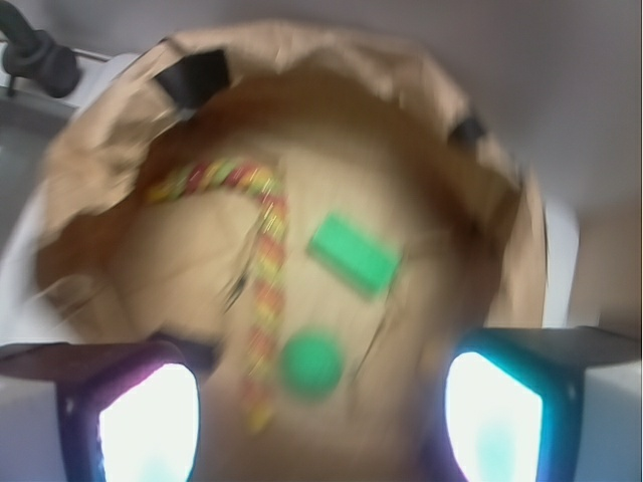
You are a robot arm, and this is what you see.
The block has a width of 1.4 in.
The z-distance from the camera to the ball is 8.6 in.
The true length of the block, not its pixel size, is 2.5 in.
The photo places the block at a depth of 9.2 in.
A grasp on the ball requires a jaw opening of about 1.7 in.
